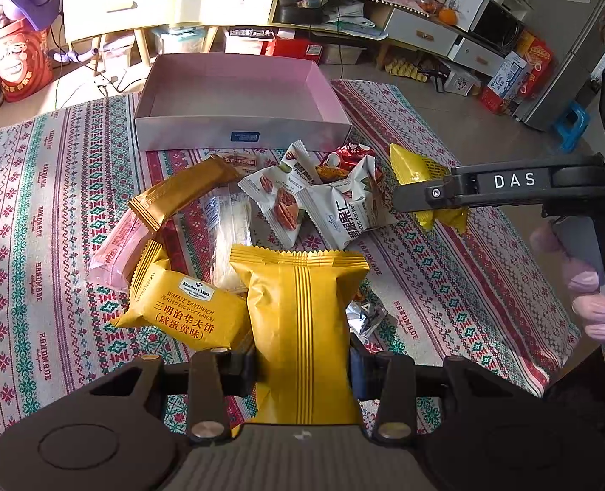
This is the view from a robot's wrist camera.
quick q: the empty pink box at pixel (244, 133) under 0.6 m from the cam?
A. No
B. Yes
B
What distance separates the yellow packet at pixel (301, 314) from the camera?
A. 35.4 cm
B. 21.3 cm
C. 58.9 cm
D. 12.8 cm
D
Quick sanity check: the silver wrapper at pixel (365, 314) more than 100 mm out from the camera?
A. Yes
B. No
A
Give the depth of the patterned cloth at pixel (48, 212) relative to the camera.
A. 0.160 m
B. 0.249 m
B
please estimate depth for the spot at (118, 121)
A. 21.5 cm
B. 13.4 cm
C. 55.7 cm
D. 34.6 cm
D
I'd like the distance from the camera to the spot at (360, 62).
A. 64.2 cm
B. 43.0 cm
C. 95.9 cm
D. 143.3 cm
D
